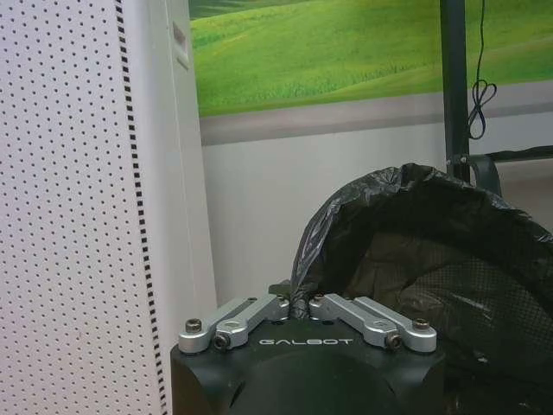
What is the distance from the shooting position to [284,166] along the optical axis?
99.9 cm

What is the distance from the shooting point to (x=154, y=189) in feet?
1.681

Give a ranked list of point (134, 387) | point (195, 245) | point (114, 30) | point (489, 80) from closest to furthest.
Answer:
point (114, 30)
point (134, 387)
point (195, 245)
point (489, 80)

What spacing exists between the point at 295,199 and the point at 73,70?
25.50 inches

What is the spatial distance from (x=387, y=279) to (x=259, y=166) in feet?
2.523

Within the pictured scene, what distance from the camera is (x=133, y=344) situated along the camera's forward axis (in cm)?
52.0

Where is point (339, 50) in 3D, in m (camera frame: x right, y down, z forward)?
(0.174, -0.461, 0.952)

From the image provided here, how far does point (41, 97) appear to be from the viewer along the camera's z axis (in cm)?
49.4

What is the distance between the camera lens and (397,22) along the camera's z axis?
93.2cm

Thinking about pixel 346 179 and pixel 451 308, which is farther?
pixel 346 179

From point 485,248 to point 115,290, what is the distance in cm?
48.7

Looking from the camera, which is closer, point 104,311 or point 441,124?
point 104,311

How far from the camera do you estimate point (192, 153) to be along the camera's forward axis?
687mm

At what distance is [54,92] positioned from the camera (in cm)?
49.2

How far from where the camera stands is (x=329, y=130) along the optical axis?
97.8 cm

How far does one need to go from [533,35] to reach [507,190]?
419 mm

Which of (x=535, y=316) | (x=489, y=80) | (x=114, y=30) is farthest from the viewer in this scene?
(x=489, y=80)

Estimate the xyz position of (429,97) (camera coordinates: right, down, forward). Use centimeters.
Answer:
(42.6, -32.8, 94.6)

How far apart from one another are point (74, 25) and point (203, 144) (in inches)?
21.22

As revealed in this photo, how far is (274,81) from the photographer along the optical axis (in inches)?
38.43

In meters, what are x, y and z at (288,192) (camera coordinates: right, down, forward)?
(0.032, -0.063, 1.006)

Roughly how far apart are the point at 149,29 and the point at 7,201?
342 millimetres

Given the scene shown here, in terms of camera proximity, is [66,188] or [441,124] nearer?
[66,188]
